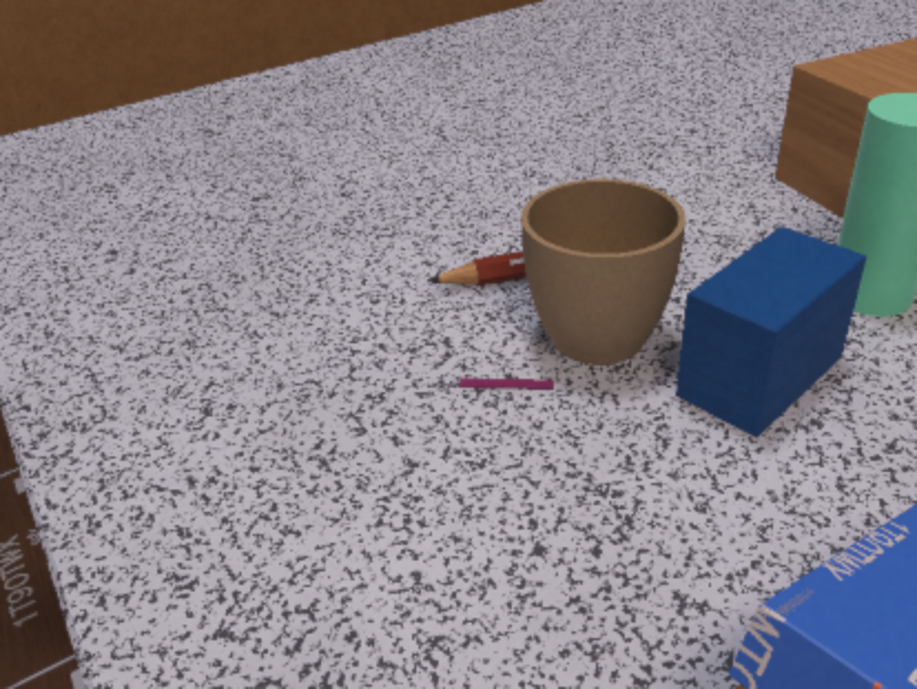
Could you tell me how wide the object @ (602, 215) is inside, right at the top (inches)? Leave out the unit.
1.9
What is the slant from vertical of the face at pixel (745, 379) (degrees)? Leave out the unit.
0
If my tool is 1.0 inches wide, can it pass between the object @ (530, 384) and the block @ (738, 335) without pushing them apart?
Yes.
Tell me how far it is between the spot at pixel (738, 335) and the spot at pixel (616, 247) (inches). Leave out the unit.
2.9
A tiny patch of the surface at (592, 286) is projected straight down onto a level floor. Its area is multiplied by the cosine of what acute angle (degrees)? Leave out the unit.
87
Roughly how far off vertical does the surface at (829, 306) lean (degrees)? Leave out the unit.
0
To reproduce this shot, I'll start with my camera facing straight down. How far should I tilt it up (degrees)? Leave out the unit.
53
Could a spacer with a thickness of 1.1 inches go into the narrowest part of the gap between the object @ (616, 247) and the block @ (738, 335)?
No.
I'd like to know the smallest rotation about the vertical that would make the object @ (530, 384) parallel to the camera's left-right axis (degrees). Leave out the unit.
6
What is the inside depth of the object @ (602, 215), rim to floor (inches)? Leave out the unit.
1.8
